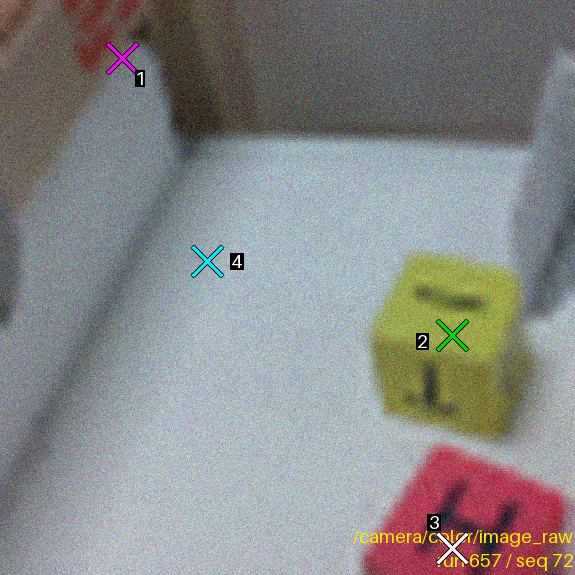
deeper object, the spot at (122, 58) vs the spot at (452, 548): the spot at (122, 58)
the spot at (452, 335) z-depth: 11 in
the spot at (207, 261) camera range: 15 in
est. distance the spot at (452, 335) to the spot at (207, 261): 5 in
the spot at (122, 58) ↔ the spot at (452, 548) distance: 8 in
